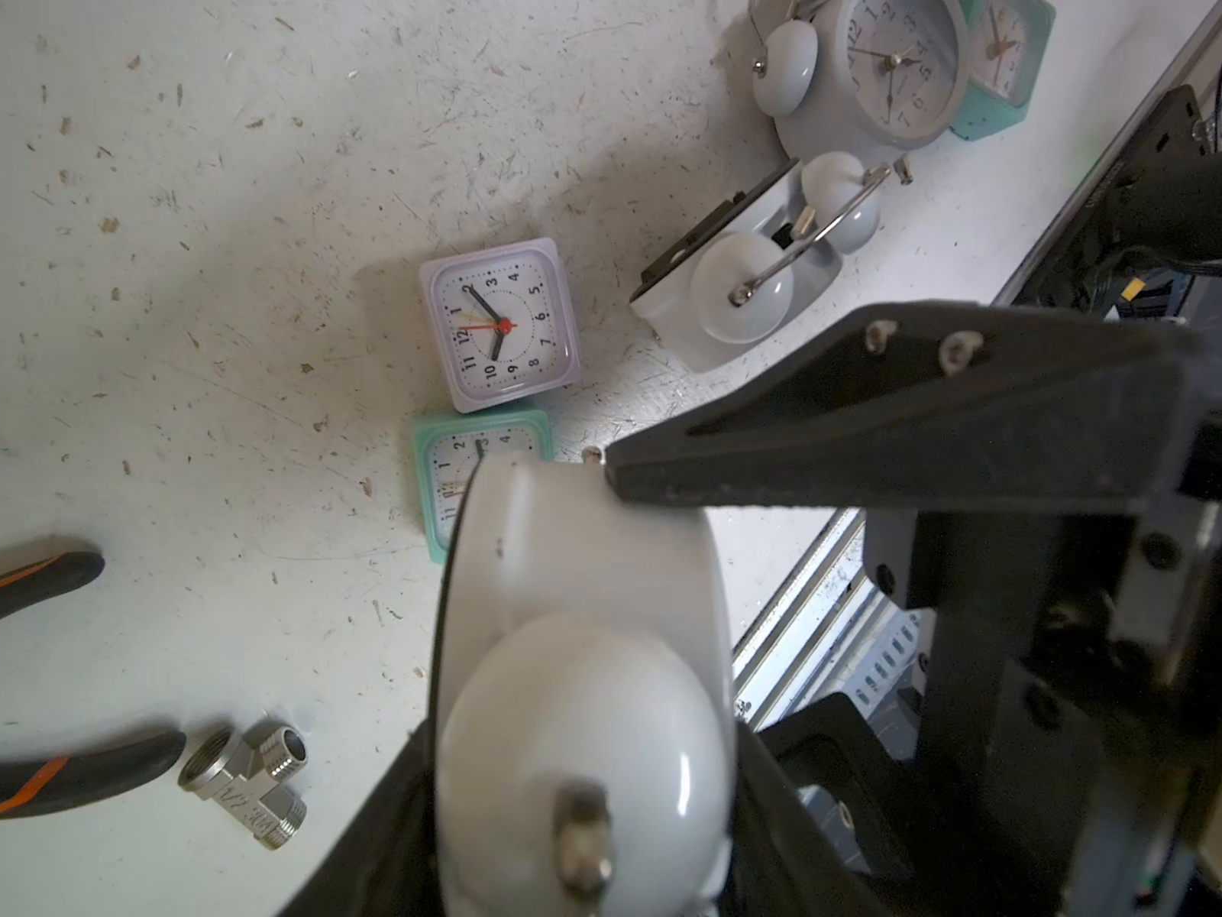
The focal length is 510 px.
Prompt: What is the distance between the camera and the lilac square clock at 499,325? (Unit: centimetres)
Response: ~21.9 centimetres

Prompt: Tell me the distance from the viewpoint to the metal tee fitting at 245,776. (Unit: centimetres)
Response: ~21.9 centimetres

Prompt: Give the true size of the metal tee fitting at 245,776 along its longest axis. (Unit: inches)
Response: ~2.2 inches

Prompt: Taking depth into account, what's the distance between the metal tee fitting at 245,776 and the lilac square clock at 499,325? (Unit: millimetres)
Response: ~211 millimetres

